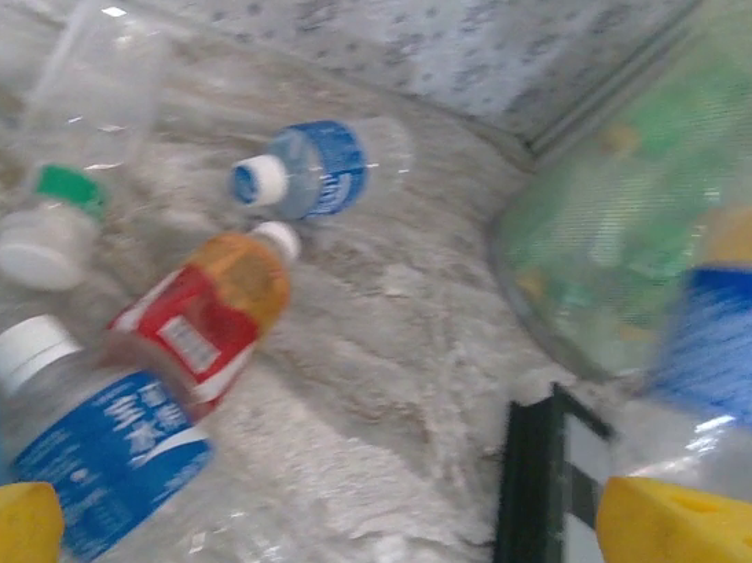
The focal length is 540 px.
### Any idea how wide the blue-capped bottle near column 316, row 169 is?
My estimate is 60 mm.

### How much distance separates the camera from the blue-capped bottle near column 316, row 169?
344 mm or so.

